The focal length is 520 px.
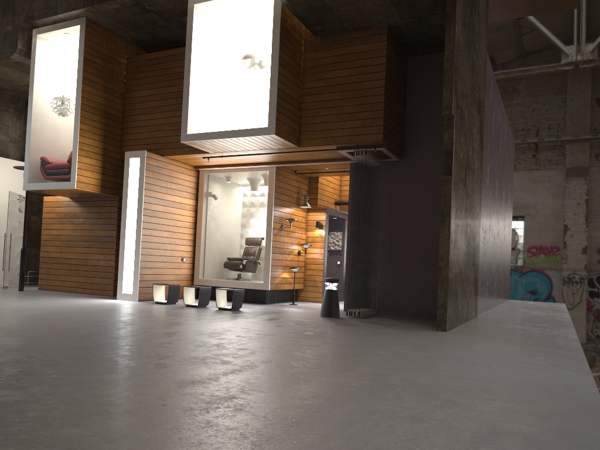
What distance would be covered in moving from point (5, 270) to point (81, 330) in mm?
7524

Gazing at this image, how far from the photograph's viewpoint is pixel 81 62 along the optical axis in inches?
416

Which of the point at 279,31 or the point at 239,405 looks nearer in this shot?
the point at 239,405

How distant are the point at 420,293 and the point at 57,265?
839 centimetres

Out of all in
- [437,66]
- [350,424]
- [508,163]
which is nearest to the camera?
[350,424]

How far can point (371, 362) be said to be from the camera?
4.87 metres

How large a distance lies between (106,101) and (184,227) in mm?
3152

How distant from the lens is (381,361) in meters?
4.92

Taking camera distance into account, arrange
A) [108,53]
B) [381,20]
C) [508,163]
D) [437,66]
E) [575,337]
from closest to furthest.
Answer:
[575,337] → [381,20] → [437,66] → [108,53] → [508,163]

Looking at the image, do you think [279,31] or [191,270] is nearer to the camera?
[279,31]

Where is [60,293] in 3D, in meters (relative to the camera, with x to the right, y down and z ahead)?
(-5.36, 0.96, 11.63)

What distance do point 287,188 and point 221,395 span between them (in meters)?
8.73

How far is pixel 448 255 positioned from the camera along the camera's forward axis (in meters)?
7.72

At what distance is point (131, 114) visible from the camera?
11.5 metres

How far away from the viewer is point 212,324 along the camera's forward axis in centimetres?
727

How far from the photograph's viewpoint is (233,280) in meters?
11.7

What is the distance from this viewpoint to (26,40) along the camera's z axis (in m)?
11.3

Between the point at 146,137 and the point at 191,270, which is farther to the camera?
the point at 191,270

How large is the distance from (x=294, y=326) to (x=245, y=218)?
649 centimetres

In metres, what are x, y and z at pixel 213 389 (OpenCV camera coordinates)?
(-0.59, 0.95, 3.55)

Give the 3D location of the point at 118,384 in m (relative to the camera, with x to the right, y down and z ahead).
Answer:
(-1.24, 0.92, 3.56)

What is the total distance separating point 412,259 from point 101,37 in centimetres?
795

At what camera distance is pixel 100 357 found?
448 cm
